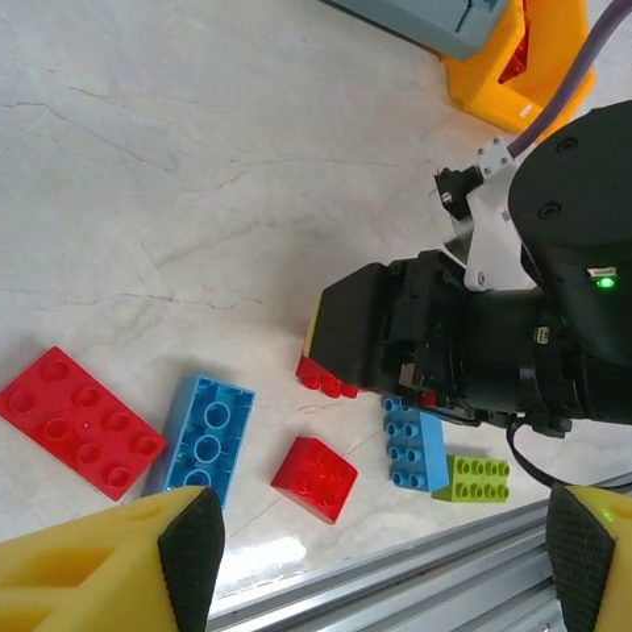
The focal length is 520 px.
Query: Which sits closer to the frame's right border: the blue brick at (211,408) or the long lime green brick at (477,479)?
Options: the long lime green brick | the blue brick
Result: the long lime green brick
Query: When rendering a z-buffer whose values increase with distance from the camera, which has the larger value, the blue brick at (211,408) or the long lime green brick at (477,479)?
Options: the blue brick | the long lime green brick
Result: the long lime green brick
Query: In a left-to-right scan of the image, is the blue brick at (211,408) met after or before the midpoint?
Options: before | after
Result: before
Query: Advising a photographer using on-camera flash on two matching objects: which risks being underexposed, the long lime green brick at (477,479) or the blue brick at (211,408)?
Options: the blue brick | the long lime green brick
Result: the long lime green brick
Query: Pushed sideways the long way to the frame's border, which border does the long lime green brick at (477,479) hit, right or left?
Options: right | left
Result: left
